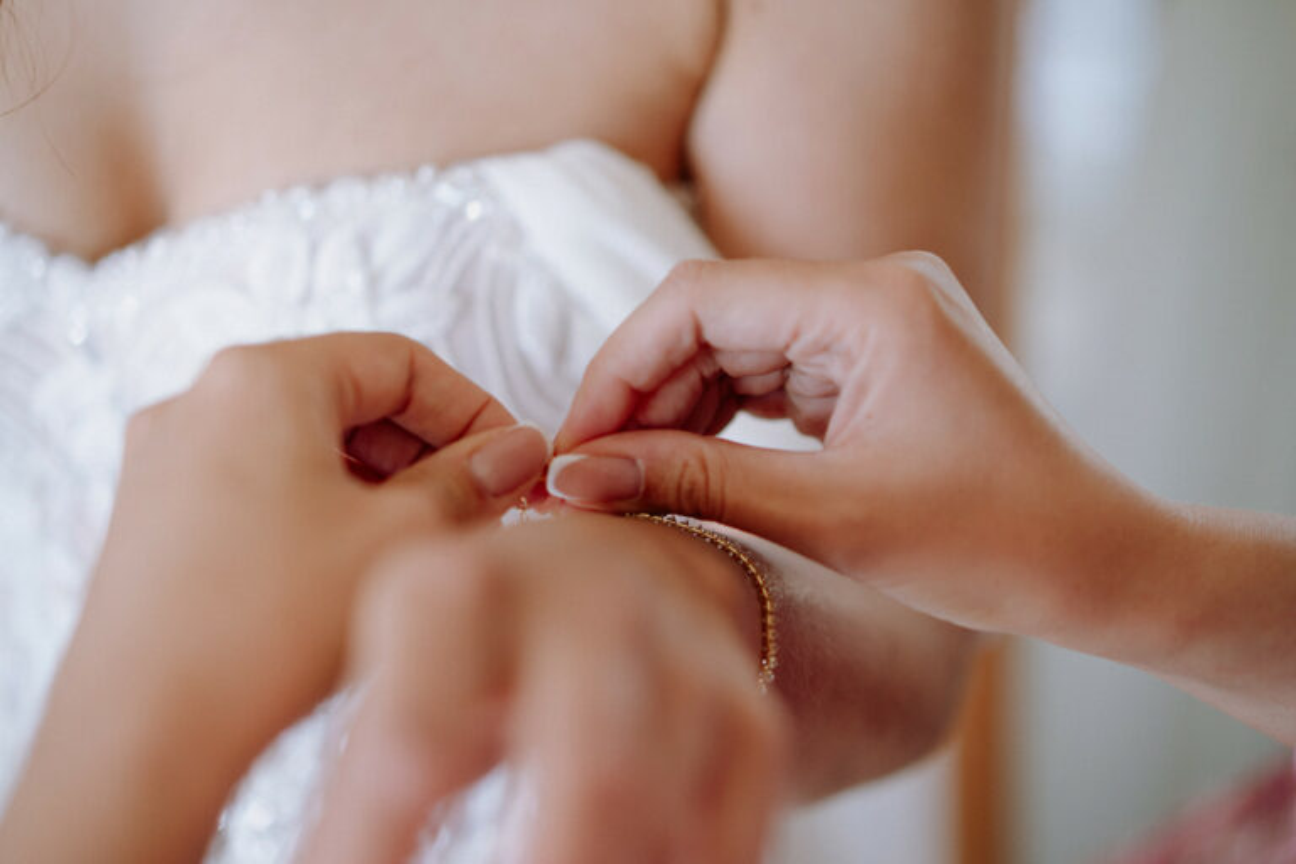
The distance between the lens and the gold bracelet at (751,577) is 10 in.
